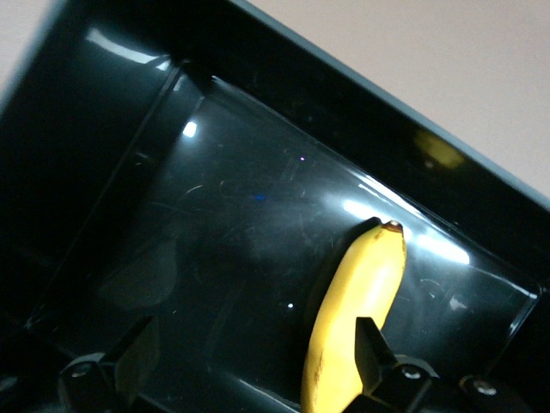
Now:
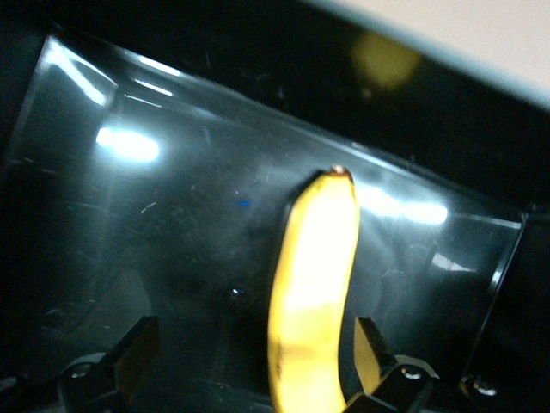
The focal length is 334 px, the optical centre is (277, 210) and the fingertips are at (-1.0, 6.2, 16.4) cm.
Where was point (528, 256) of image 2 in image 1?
[541, 326]
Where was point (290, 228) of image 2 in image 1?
[344, 263]
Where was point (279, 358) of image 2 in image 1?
[319, 368]
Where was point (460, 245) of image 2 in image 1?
[480, 300]
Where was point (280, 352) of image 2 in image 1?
[321, 363]
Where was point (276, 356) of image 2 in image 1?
[317, 366]
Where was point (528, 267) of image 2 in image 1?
[539, 335]
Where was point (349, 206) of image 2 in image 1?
[399, 258]
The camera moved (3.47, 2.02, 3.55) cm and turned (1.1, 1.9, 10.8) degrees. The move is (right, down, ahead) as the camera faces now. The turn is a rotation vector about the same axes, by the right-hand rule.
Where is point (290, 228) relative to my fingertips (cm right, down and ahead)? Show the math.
Match in image 1: (344, 263)
Lens distortion: small
Corrected for the turn = (344, 263) rotated by (-1.1, -1.9, -10.8) degrees = (342, 257)
Parallax in x = 342 - 290 = 52 px
Pixels from centre = 342 - 277 = 65 px
Depth = (focal length * move right - pixels from centre * move ahead) / parallax = (334 * 3.47 - 65 * 3.55) / 52 = (1158.98 - 230.75) / 52 = 928.23 / 52 = 17.9 cm
Right of the camera = (x - centre x) * depth / focal length = (290 - 277) * 17.9 / 334 = 0.7 cm
Down from the camera = (y - centre y) * depth / focal length = (228 - 210) * 17.9 / 334 = 1.0 cm
Offset = (right, down, depth) - fingertips = (0.7, 1.0, 17.9) - (-1.0, 6.2, 16.4) = (1.7, -5.2, 1.5) cm
Between the fingers? no
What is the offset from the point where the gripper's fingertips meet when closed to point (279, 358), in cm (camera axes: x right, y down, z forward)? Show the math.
Match in image 1: (319, 368)
Lens distortion: small
Corrected for the turn = (319, 368) rotated by (-1.1, -1.9, -10.8) degrees = (338, 365)
Parallax in x = 338 - 279 = 59 px
Pixels from centre = 338 - 277 = 61 px
Depth = (focal length * move right - pixels from centre * move ahead) / parallax = (334 * 3.47 - 61 * 3.55) / 59 = (1158.98 - 216.55) / 59 = 942.43 / 59 = 16.0 cm
Right of the camera = (x - centre x) * depth / focal length = (279 - 277) * 16.0 / 334 = 0.1 cm
Down from the camera = (y - centre y) * depth / focal length = (358 - 210) * 16.0 / 334 = 7.1 cm
Offset = (right, down, depth) - fingertips = (0.1, 7.1, 16.0) - (-1.0, 6.2, 16.4) = (1.1, 0.9, -0.4) cm
Between the fingers? yes
